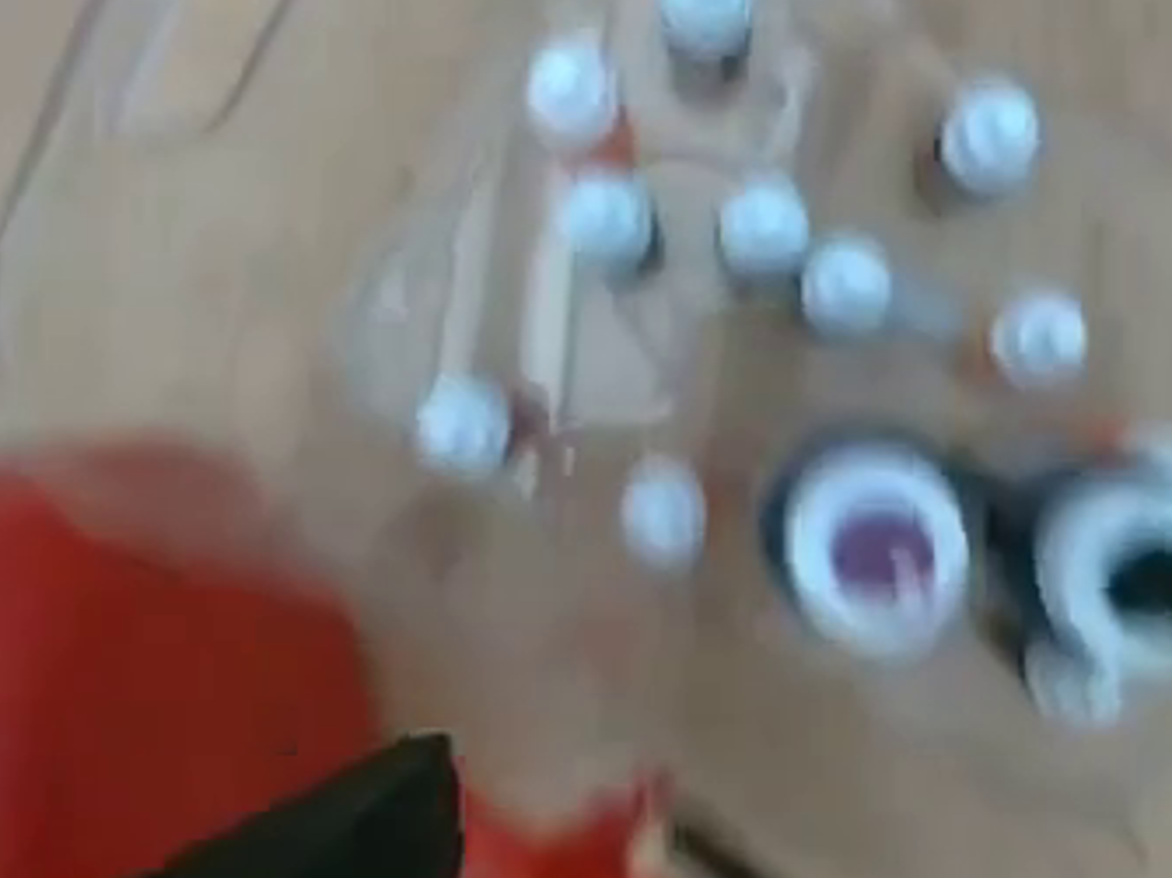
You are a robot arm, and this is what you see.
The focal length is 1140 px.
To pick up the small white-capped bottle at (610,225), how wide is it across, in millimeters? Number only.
19

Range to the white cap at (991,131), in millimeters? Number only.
211

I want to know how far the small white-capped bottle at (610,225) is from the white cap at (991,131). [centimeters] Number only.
7.7

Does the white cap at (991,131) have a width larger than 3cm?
Nope

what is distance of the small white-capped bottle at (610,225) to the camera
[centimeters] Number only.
23.1

